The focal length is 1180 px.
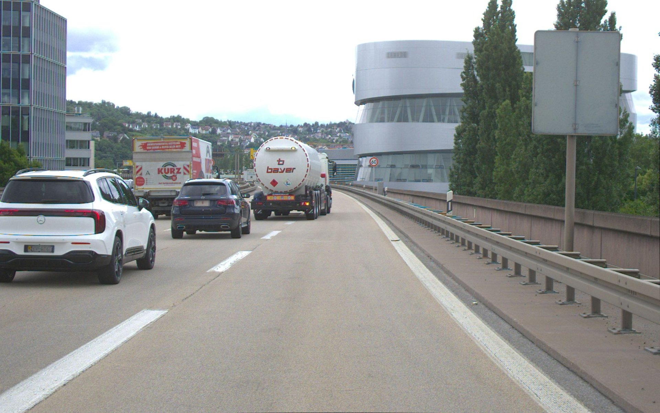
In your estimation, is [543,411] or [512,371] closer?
[543,411]

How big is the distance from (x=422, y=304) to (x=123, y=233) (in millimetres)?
4801

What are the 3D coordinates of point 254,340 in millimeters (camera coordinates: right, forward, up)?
(-714, 11432, -1330)

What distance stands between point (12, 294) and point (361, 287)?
16.3 ft

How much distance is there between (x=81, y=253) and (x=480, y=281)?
5909 millimetres

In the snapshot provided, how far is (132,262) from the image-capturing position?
19.6 m

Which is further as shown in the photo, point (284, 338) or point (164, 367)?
point (284, 338)

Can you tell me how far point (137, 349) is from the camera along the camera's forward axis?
10727mm

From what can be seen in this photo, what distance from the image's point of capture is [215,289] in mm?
16631

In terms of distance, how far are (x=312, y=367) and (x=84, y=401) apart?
2.26m

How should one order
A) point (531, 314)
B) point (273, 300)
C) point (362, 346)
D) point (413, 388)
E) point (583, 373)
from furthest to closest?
1. point (273, 300)
2. point (531, 314)
3. point (362, 346)
4. point (583, 373)
5. point (413, 388)

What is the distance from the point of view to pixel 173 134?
161ft

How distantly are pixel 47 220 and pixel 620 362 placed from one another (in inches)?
334

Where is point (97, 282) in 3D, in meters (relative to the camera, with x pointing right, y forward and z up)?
(-3.11, 15.93, -1.07)

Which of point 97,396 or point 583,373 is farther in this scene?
point 583,373

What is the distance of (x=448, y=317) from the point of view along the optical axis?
44.6ft

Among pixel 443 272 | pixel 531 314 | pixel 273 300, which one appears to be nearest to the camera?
pixel 531 314

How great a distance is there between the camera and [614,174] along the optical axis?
240ft

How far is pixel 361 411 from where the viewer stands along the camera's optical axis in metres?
7.90

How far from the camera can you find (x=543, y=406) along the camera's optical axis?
8.30 m

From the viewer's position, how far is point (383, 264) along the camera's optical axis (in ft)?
72.2

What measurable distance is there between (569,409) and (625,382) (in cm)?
94

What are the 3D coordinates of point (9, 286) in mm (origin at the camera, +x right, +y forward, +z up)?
(-4550, 16831, -1194)
